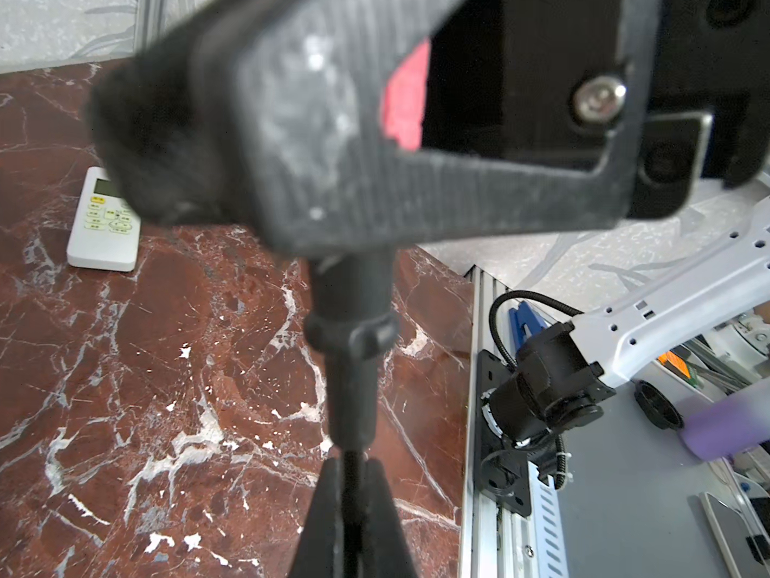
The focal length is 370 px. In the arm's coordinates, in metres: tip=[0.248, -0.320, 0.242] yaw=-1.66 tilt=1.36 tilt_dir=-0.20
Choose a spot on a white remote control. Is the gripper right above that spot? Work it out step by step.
White remote control: pixel (104, 231)
Going straight down, the gripper lands: below the picture
Error right in the picture ≈ -0.176 m
Error up in the picture ≈ 0.266 m
Picture right, in the arm's axes = (cos(yaw), sin(yaw)) = (cos(-1.66), sin(-1.66)) = (-0.089, -0.996)
Picture up, in the arm's axes = (-sin(yaw), cos(yaw)) = (0.996, -0.089)
Move = error right · picture right + error up · picture up = -0.176 · (-0.089, -0.996) + 0.266 · (0.996, -0.089) = (0.281, 0.152) m
Goal = tip + move = (0.248, -0.320) + (0.281, 0.152) = (0.529, -0.168) m
Length of the move = √(0.281² + 0.152²) = 0.319 m
Lined up (within 0.02 m)? 0.319 ≥ 0.02, so no
